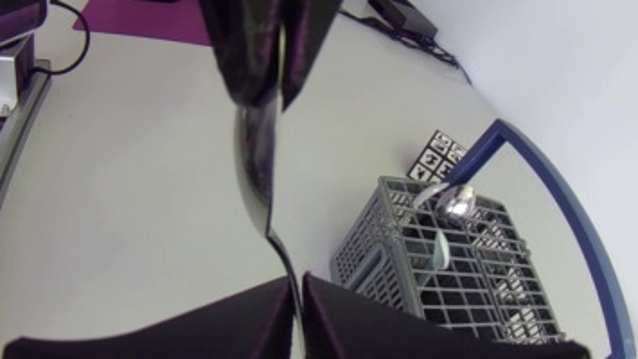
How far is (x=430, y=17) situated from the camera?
1159 millimetres

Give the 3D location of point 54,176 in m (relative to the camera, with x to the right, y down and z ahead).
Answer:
(-0.265, -0.002, 0.350)

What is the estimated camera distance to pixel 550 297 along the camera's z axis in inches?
19.64

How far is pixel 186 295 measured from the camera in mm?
324

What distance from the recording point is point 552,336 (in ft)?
0.897

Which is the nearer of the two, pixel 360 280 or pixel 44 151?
pixel 360 280

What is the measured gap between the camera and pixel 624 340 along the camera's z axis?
0.164 m

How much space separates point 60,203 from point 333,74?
1.697 ft

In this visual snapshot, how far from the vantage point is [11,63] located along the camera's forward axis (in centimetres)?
30.7

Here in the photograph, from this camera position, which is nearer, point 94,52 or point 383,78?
point 94,52

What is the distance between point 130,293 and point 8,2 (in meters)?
0.296

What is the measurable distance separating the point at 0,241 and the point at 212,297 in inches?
7.96

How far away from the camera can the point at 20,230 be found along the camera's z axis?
294mm

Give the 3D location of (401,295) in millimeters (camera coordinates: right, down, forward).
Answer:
(57, 79, 268)

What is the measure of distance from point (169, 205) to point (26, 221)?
5.73 inches

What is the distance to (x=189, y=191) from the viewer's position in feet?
1.334
